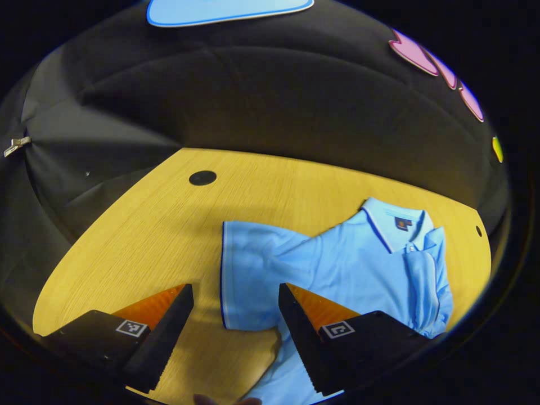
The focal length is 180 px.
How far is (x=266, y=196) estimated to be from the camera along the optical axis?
0.948ft

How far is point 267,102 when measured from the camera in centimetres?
26.8

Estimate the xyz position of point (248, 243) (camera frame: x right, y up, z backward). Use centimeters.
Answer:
(-2.4, -5.5, -20.8)

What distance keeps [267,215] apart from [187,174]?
0.604ft

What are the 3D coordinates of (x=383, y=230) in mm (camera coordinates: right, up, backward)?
(186, -49, -247)

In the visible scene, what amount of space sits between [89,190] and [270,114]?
51.8 centimetres

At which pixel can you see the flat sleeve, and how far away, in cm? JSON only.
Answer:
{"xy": [247, 275], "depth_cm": 17.5}

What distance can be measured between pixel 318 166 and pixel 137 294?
402 mm

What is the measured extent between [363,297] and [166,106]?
48.9 cm

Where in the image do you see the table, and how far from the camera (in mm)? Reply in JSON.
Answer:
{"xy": [149, 236], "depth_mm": 200}

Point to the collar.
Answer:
(394,222)

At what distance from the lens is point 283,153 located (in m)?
0.375

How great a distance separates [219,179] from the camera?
31.2 centimetres

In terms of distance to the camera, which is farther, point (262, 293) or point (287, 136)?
point (287, 136)

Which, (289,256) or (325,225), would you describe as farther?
(325,225)

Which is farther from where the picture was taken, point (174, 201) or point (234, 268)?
point (174, 201)

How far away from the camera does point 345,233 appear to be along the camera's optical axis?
24.1 cm

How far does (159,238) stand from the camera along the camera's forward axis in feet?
0.660

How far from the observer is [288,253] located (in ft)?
0.670

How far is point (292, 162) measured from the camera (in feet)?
1.248
